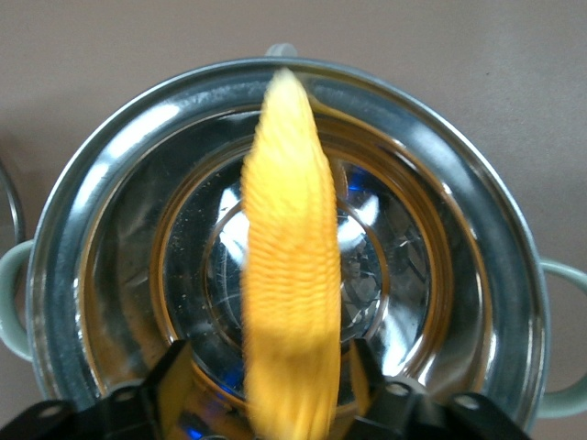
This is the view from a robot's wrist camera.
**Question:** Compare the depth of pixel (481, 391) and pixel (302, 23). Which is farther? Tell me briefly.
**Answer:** Pixel (302, 23) is deeper.

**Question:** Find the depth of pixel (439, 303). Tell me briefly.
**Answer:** It's roughly 0.207 meters from the lens.

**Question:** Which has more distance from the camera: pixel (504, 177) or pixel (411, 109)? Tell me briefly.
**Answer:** Pixel (504, 177) lies farther out.

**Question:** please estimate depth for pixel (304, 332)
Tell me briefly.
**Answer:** 0.167 meters, roughly.

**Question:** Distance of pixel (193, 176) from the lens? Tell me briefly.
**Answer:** Approximately 0.215 meters.

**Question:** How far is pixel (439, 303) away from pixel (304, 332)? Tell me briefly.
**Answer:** Just about 0.090 meters.

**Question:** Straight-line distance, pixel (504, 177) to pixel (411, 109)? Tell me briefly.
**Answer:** Roughly 0.125 meters in a straight line.

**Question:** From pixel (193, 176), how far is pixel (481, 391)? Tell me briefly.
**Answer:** Just about 0.194 meters.

